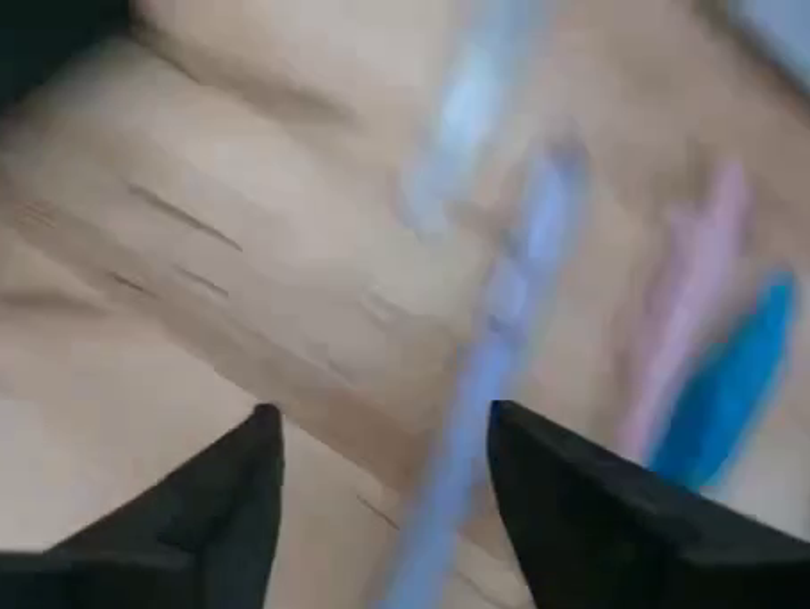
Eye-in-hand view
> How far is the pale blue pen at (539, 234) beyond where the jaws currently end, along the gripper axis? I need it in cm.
4.4 cm
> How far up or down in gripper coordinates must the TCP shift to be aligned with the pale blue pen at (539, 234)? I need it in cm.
up 2.7 cm
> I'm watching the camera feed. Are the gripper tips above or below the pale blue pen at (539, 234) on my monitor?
below
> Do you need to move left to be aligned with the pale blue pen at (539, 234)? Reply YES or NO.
NO
